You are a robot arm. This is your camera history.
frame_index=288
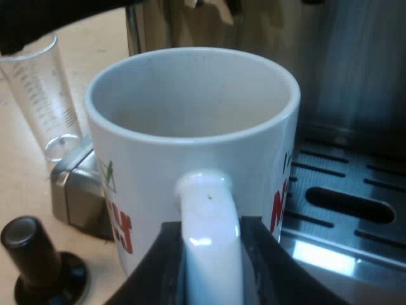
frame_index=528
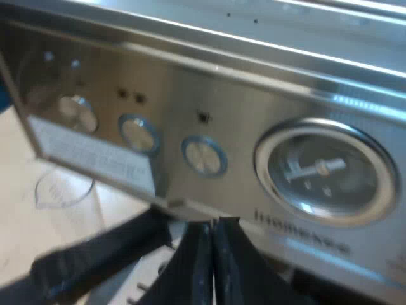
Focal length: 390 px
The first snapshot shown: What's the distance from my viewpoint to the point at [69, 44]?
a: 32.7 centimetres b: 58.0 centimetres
b
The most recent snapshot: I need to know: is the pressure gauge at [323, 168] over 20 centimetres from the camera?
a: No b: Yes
a
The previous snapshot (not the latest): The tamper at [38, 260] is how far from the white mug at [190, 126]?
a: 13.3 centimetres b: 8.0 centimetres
a
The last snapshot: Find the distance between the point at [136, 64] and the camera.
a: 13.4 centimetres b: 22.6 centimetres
a
